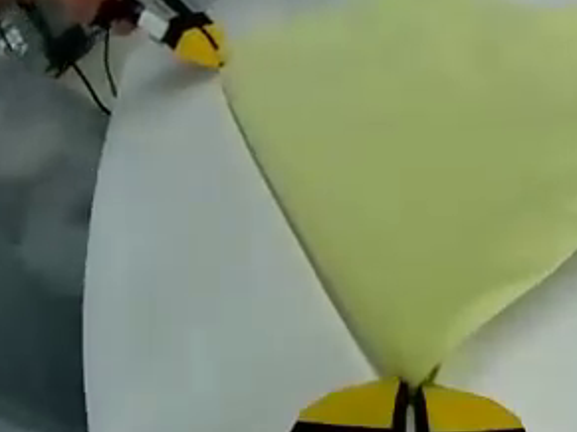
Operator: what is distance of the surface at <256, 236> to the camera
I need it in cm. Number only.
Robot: 20.0
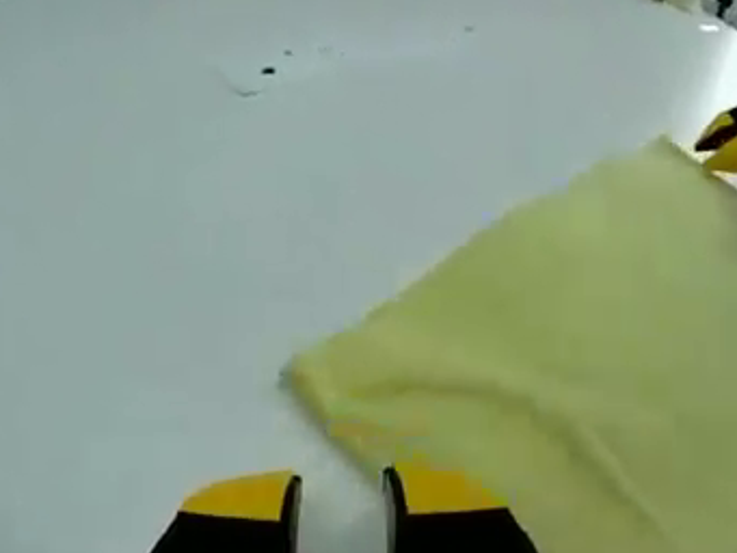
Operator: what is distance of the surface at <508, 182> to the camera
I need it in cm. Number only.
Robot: 25.1
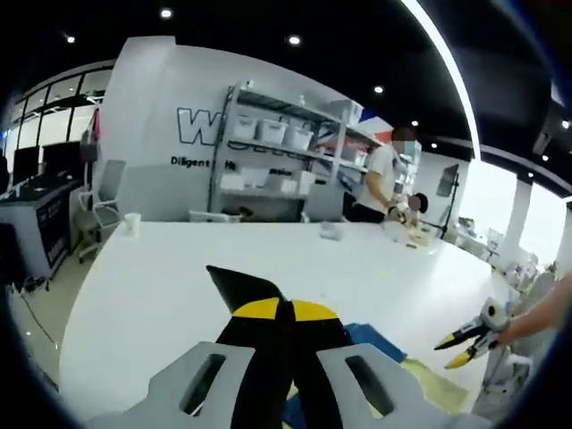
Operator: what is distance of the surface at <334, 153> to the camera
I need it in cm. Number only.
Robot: 243.8
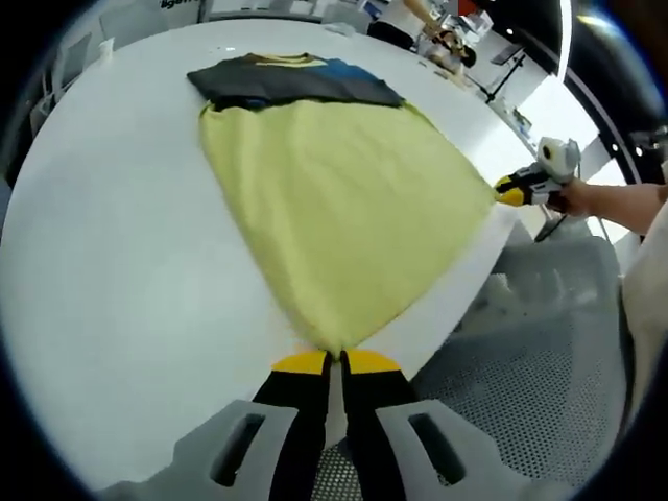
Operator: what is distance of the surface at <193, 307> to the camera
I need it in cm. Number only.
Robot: 10.4
